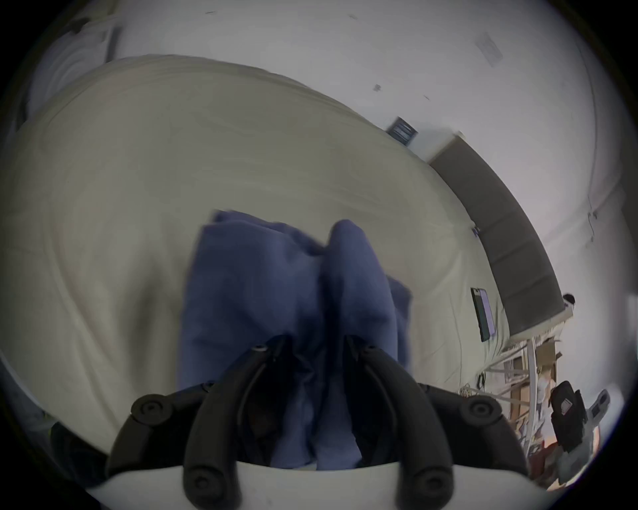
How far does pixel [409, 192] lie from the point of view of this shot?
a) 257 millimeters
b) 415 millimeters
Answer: b
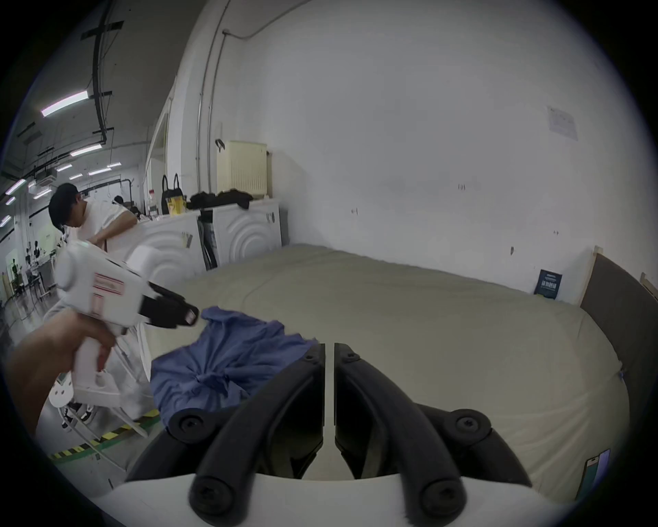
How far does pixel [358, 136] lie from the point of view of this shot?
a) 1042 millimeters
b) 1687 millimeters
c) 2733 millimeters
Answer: a
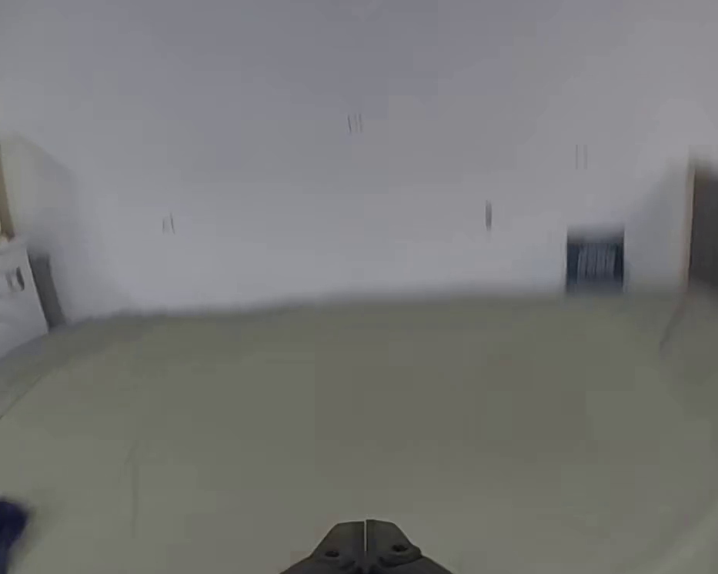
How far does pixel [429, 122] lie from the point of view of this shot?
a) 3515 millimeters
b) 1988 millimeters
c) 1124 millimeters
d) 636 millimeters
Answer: c
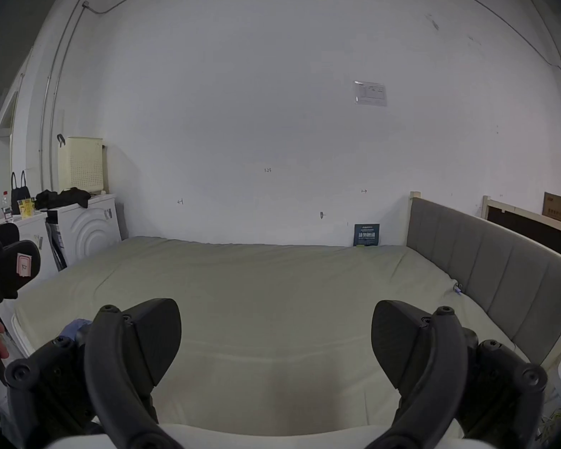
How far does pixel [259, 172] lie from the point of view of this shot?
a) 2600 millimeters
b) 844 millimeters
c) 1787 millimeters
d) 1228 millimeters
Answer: d
